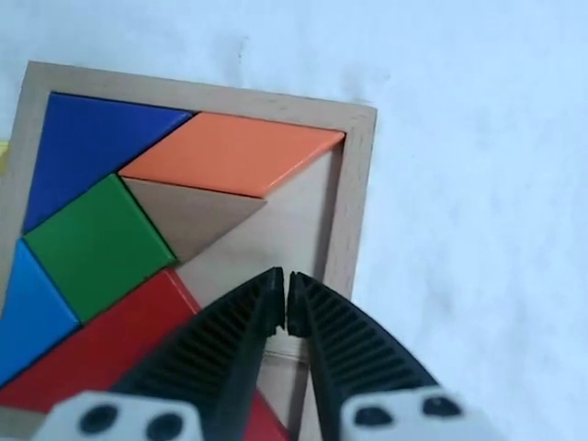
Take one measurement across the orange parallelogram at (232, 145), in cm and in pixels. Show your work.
True size ≈ 2.8 cm
Endpoints: (226, 192), (237, 116)
Apparent size = √((237 - 226)² + (192 - 116)²) = 77 px
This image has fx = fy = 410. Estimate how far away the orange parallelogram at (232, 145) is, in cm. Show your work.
Distance = focal length × true size / apparent size = 410 × 2.8 / 77 = 14.9 cm
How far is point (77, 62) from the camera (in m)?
0.156
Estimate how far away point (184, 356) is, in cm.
9.2
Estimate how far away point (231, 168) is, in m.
0.146
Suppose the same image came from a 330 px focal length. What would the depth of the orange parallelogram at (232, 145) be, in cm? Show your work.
Distance = focal length × true size / apparent size = 330 × 2.8 / 77 = 12.0 cm
